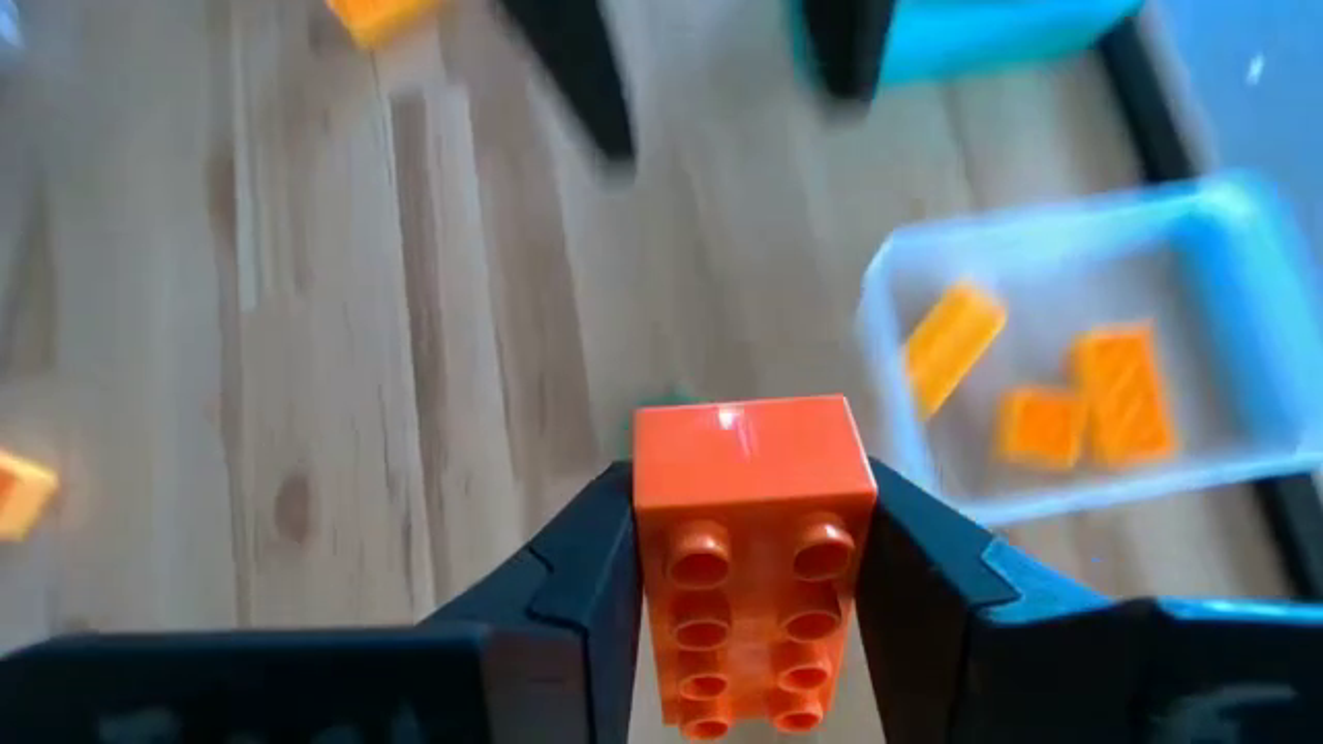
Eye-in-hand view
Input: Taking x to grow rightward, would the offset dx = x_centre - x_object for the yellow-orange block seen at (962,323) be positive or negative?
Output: Negative
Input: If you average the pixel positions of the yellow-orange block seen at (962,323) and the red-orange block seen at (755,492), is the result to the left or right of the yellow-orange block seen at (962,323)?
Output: Left
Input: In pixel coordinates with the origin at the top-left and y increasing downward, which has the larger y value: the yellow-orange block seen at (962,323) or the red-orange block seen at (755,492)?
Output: The red-orange block
